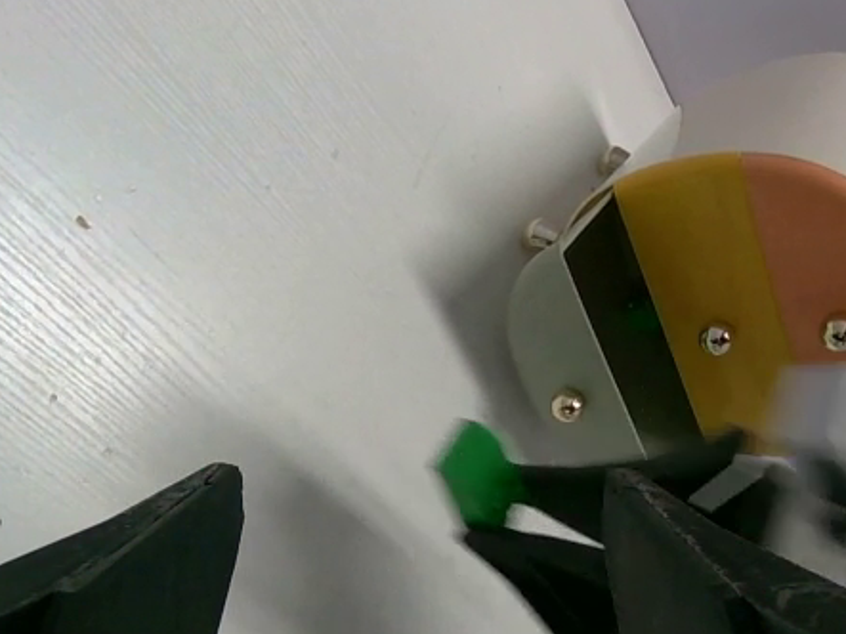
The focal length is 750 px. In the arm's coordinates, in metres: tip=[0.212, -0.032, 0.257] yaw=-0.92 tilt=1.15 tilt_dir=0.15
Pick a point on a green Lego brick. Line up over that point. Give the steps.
Green Lego brick: pixel (484, 482)
Spot straight below the gripper: (13, 454)
Error right in the picture ≈ 0.152 m
Error up in the picture ≈ -0.012 m
Picture right, in the arm's axes = (cos(yaw), sin(yaw)) = (cos(-0.92), sin(-0.92)) = (0.606, -0.796)
Picture up, in the arm's axes = (-sin(yaw), cos(yaw)) = (0.796, 0.606)
Move = error right · picture right + error up · picture up = 0.152 · (0.606, -0.796) + (-0.012) · (0.796, 0.606) = (0.083, -0.128) m
Goal = tip + move = (0.212, -0.032) + (0.083, -0.128) = (0.295, -0.160) m
Distance to move = √(0.083² + (-0.128)²) = 0.153 m
Already lined up (within 0.02 m)? 0.153 ≥ 0.02, so no
